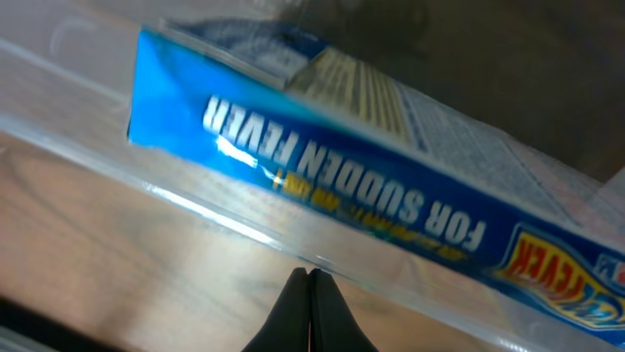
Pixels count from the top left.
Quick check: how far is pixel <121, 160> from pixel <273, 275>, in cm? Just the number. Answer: 12.6
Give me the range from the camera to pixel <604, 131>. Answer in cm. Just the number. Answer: 15.2
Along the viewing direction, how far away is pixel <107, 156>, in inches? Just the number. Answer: 7.9
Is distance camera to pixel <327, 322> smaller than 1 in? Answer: no
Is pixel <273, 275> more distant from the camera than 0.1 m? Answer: yes
